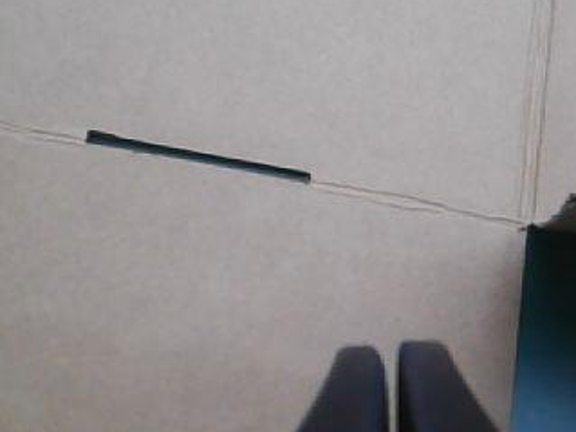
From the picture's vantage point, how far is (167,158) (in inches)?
13.43

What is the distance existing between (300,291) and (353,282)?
0.020m

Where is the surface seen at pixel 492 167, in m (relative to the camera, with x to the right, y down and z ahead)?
(0.081, -0.019, 0.348)

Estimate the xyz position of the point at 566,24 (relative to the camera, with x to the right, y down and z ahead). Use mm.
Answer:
(118, -81, 366)

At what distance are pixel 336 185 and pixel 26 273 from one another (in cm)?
11.6

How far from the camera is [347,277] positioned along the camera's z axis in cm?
33.4

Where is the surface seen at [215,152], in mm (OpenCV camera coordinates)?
(-27, -24, 338)

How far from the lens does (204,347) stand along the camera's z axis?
0.325 meters

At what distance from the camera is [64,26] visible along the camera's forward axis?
1.167 feet

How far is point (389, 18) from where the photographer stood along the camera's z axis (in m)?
0.364

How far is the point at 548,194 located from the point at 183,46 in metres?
0.155

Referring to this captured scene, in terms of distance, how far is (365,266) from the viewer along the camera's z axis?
335 mm

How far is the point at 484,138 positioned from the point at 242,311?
118 millimetres

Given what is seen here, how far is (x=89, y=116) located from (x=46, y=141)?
0.060 feet

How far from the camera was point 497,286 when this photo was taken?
32.8cm

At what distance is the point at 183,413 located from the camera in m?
0.319

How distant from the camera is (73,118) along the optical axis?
13.61 inches

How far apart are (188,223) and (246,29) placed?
83 millimetres
